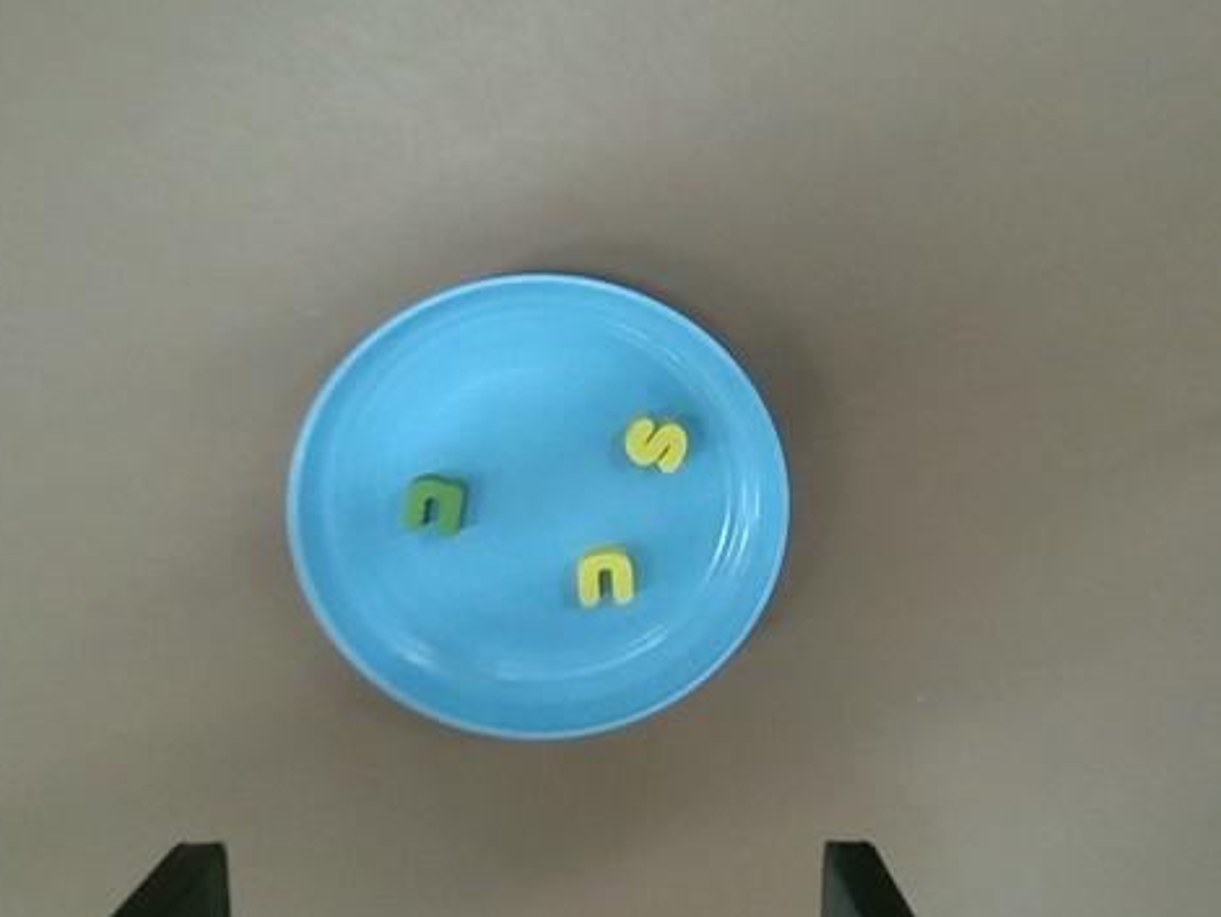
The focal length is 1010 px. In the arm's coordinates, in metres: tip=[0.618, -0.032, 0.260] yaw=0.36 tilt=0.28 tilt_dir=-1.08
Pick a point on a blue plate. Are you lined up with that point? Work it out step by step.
Blue plate: at (500, 388)
Spot straight below the gripper: (539, 408)
Gap right in the image ≈ -0.015 m
Gap up in the image ≈ 0.009 m
Image right, in the arm's axes = (cos(yaw), sin(yaw)) = (cos(0.36), sin(0.36)) = (0.936, 0.352)
Image up, in the arm's axes = (-sin(yaw), cos(yaw)) = (-0.352, 0.936)
Move = gap right × image right + gap up × image up = -0.015 × (0.936, 0.352) + 0.009 × (-0.352, 0.936) = (-0.017, 0.003) m
Goal = tip + move = (0.618, -0.032) + (-0.017, 0.003) = (0.601, -0.029) m
Distance to move = √((-0.017)² + 0.003²) = 0.017 m
Lined up (within 0.02 m)? 0.017 < 0.02, so yes
